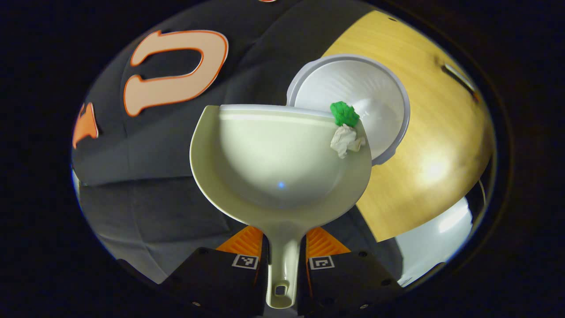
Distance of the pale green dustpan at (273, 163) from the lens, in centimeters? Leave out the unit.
16.1

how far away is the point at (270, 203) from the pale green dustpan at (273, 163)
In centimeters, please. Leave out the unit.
5.1

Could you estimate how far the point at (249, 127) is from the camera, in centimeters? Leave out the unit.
15.9

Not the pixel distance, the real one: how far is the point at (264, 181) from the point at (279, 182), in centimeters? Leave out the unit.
1.7

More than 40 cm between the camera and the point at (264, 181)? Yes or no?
No

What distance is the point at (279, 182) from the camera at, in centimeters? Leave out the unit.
15.9

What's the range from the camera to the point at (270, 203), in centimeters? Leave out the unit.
15.1

